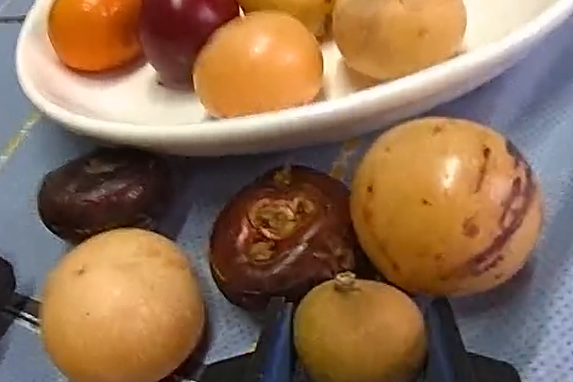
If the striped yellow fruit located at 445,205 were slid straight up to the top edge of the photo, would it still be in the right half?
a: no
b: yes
b: yes

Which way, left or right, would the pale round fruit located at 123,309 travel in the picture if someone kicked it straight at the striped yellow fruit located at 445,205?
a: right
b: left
a: right

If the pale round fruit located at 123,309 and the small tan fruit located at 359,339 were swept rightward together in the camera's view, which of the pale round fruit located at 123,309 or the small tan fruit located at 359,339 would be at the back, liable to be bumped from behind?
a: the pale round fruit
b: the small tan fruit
a: the pale round fruit

